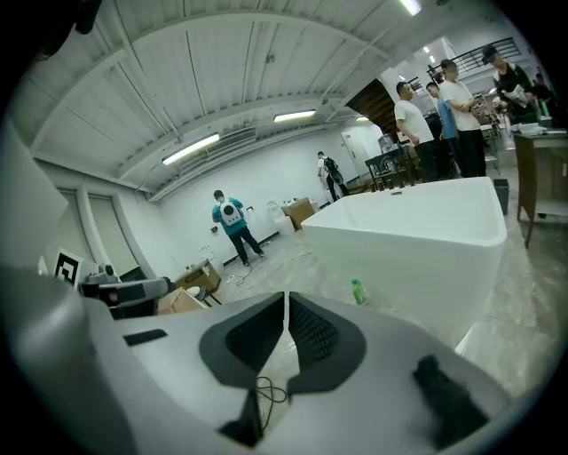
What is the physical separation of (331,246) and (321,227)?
174mm

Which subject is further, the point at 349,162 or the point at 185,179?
the point at 349,162

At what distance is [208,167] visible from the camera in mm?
2962

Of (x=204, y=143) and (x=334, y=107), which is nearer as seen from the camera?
(x=204, y=143)

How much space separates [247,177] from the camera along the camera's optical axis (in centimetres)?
361.6

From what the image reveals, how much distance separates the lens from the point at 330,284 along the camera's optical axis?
1183mm

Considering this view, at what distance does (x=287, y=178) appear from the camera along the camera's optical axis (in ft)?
13.152

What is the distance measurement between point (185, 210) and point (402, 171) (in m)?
5.662

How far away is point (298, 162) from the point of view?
13.495ft

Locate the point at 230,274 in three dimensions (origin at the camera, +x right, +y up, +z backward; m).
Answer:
(-1.235, -1.006, -2.711)

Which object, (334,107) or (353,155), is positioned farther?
(353,155)

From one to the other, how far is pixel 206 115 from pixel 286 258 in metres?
2.938

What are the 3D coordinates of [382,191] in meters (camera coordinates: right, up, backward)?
(0.876, 0.336, -1.071)

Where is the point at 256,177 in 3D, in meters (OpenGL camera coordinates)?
(-0.875, 1.464, -3.706)

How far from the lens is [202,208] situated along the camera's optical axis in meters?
3.269

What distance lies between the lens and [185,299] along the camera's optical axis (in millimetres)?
865

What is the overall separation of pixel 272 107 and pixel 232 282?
12.418ft

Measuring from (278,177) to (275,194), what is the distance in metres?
0.535

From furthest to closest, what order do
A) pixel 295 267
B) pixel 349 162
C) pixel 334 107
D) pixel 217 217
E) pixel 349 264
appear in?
1. pixel 349 162
2. pixel 334 107
3. pixel 217 217
4. pixel 295 267
5. pixel 349 264

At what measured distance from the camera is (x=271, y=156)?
3819 millimetres

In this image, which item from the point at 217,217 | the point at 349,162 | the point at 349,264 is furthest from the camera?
the point at 349,162

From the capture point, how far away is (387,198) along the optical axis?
101.7cm

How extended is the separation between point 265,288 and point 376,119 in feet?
19.245
